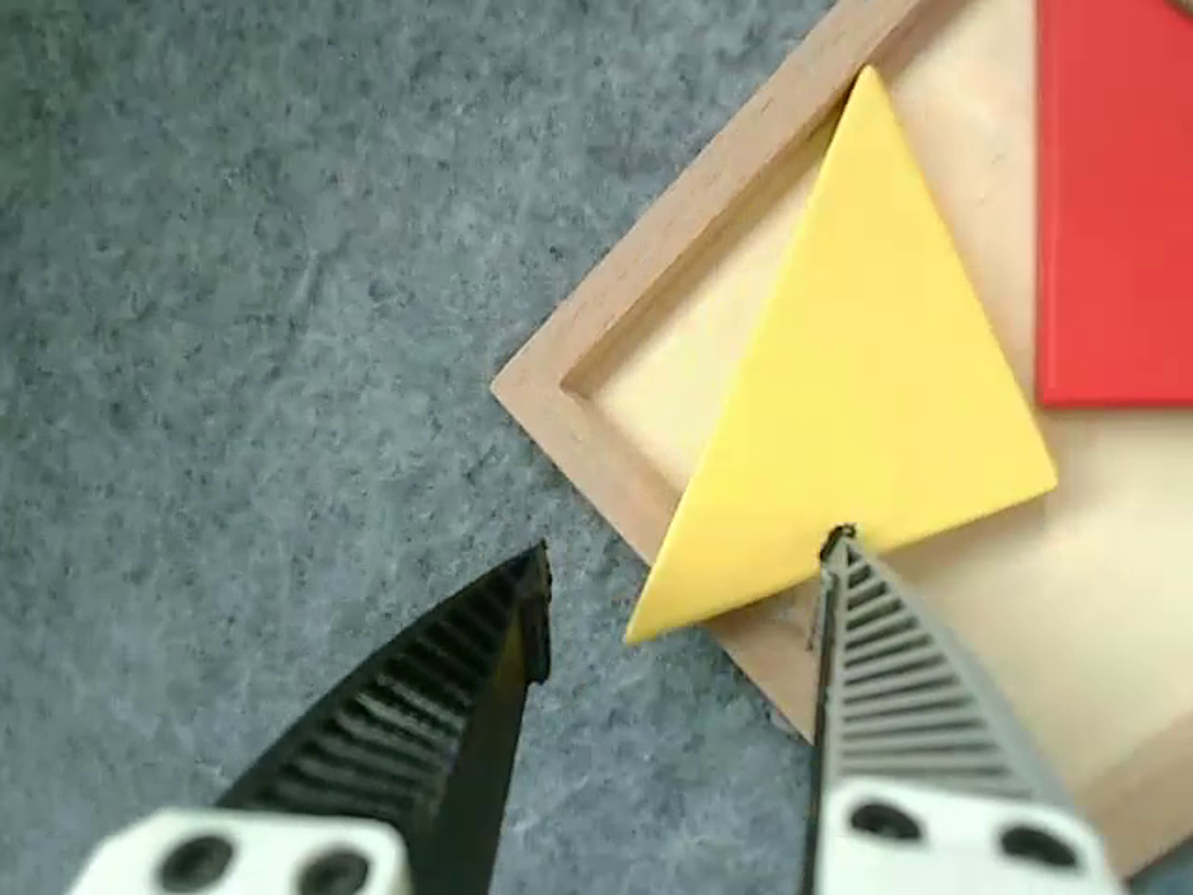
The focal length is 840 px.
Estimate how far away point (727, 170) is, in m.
0.133
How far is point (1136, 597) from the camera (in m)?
0.124
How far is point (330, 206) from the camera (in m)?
0.168
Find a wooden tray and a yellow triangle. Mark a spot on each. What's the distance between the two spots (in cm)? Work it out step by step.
Wooden tray: at (1067, 588), depth ≈ 12.7 cm
Yellow triangle: at (877, 411), depth ≈ 12.3 cm
Difference in the image plane ≈ 4.0 cm
Depth difference = 12.7 − 12.3 = 0.4 cm
Distance = √(difference in the image plane² + depth difference²) = √(4.0² + 0.4²) = 4.0 cm
